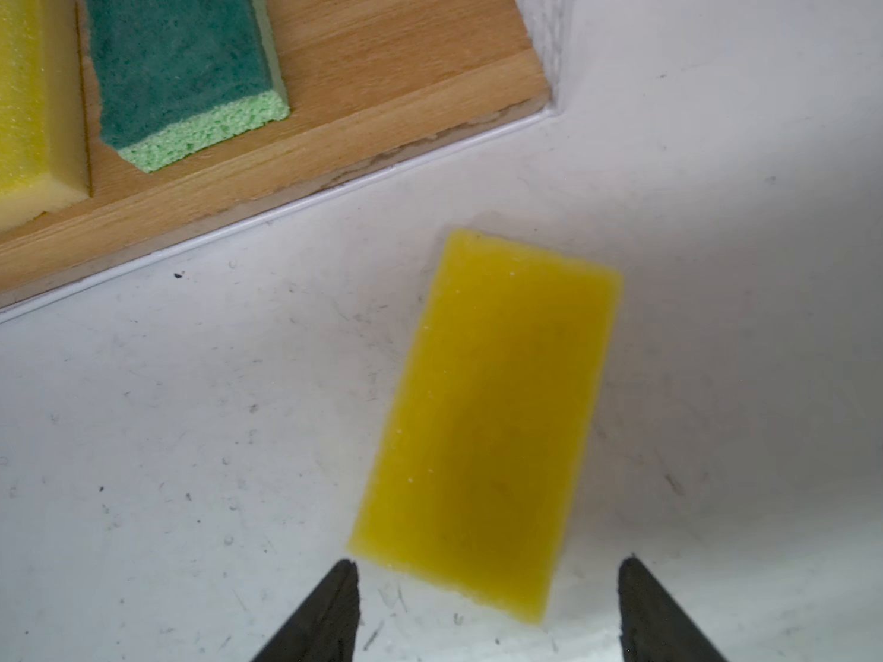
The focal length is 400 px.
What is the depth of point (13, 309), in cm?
18.1
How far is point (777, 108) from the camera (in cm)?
17.1
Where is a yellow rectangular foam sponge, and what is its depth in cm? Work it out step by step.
Pixel: (465, 508)
Edge pixels: (397, 392), (583, 449)
Span in the image = sqrt((583 - 397)^2 + (449 - 392)^2) = 195 px
True span: about 7.1 cm
Distance from the camera = focal length * true span / span in the image = 400 * 7.1 / 195 = 14.6 cm
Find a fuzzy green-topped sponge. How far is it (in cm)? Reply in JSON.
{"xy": [184, 57], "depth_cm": 16.0}
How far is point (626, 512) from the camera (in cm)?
14.7
